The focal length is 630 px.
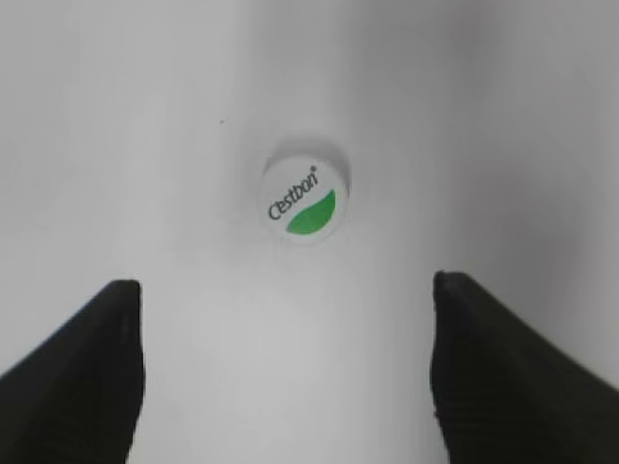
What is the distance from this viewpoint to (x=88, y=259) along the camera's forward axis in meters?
0.229

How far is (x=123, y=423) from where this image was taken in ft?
0.355

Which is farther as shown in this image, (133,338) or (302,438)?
(302,438)

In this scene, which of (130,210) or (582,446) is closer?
(582,446)

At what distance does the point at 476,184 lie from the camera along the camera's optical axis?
0.709ft

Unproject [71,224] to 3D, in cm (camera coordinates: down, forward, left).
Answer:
(-0.3, 22.7, 8.6)

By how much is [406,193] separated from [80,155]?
0.377ft

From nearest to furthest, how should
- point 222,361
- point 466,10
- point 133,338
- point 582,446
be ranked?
point 582,446 → point 133,338 → point 466,10 → point 222,361

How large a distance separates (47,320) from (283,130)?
113 millimetres

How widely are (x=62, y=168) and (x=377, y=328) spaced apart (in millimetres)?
126

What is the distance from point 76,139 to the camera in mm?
219

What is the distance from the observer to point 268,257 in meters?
0.226

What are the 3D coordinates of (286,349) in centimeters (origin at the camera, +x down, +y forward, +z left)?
(4.3, 23.3, 0.8)

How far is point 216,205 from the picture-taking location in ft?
0.729

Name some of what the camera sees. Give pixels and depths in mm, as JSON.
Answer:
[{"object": "cap", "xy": [307, 199], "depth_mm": 205}]

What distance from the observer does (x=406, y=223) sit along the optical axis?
0.220m

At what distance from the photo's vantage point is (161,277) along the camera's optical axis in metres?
0.229

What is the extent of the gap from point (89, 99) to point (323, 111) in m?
0.081
